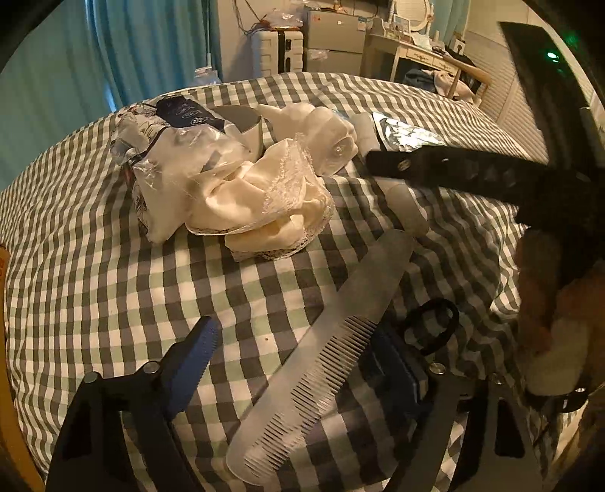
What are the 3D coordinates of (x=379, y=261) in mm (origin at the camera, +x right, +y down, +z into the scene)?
(49, 2, 126)

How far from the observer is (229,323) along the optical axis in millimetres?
104

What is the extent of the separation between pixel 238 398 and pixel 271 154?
0.12 meters

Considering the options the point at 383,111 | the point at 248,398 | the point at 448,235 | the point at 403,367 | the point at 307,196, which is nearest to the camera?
the point at 403,367

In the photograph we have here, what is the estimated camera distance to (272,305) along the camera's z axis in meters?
0.11

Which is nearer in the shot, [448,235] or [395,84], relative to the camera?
[448,235]

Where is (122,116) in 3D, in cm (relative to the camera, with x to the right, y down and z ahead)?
(-12.7, -10.5, 11.2)

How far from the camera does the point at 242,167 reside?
0.348 ft

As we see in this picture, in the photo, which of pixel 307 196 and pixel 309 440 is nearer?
pixel 309 440

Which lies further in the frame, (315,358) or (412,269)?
(412,269)

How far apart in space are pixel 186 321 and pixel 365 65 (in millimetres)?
1950

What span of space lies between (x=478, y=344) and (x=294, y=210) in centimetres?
13.1

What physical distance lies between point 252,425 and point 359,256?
10.4 centimetres

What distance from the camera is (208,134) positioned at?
95 millimetres

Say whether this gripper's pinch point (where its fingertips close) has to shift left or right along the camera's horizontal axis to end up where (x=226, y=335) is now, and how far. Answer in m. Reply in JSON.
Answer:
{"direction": "left", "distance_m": 0.031}

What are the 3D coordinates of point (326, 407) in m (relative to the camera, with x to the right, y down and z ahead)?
(0.015, 0.065, 0.087)

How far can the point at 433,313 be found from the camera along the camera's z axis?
111mm

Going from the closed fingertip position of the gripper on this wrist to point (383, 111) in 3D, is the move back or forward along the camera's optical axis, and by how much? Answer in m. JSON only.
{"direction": "forward", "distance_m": 0.074}

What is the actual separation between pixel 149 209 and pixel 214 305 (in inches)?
2.35

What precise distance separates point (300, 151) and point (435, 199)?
0.393ft

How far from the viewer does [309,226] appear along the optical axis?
11.8cm

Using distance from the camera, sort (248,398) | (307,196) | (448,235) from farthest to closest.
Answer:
(448,235) → (307,196) → (248,398)

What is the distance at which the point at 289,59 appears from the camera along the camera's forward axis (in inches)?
39.63

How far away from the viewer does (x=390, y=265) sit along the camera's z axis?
0.12m

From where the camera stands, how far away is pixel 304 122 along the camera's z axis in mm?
131

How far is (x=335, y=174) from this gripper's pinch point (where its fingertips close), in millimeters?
102

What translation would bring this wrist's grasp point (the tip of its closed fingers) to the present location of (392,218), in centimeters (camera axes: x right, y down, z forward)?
(6.6, -6.1, 1.3)
